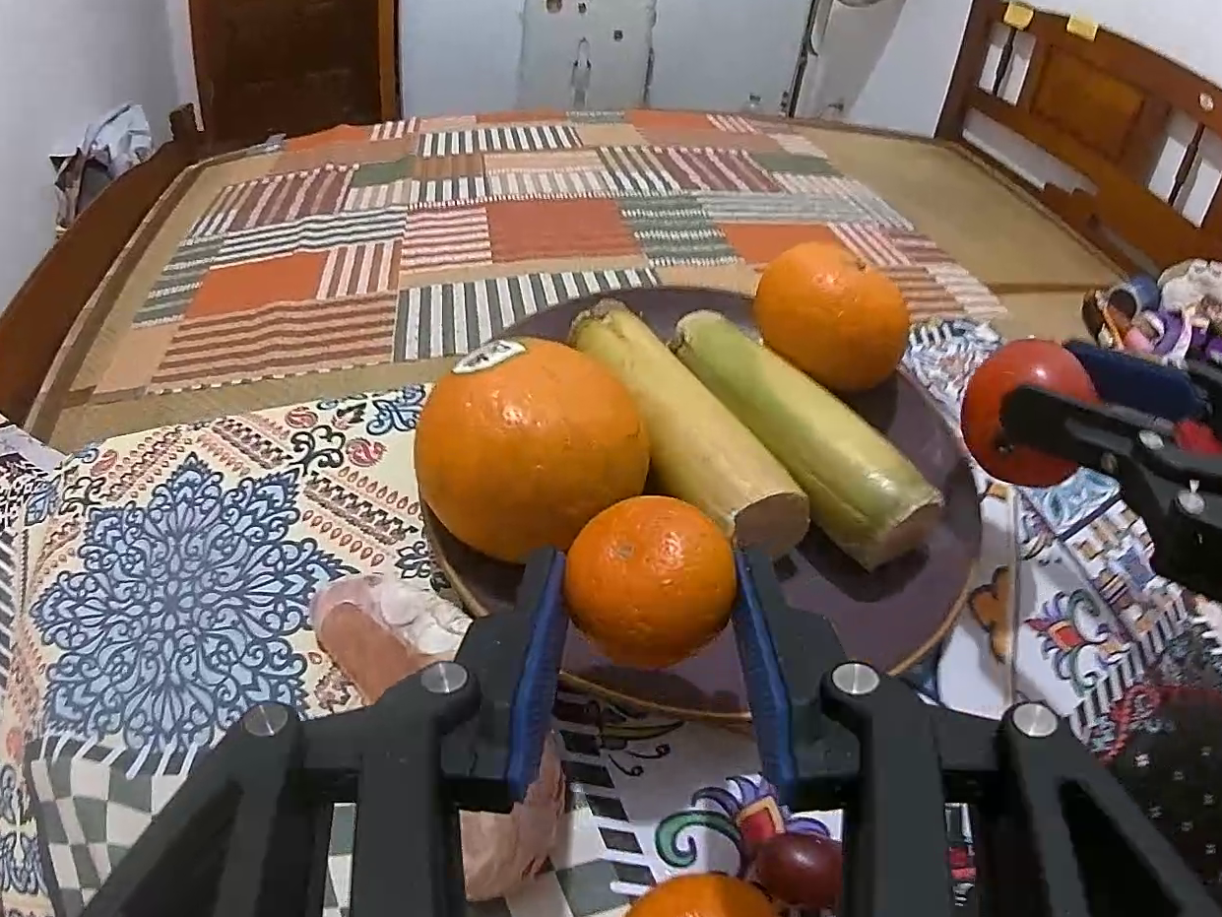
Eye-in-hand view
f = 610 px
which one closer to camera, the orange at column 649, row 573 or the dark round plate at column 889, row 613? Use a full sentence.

Between the dark round plate at column 889, row 613 and the orange at column 649, row 573, the nearer to the camera turns out to be the orange.

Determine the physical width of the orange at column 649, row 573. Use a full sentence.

A grasp on the orange at column 649, row 573 requires a jaw opening of about 3.1 cm.

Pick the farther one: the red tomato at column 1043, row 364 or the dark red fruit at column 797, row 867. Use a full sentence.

Ranking the red tomato at column 1043, row 364 and the dark red fruit at column 797, row 867 by depth, the farther comes out as the red tomato.

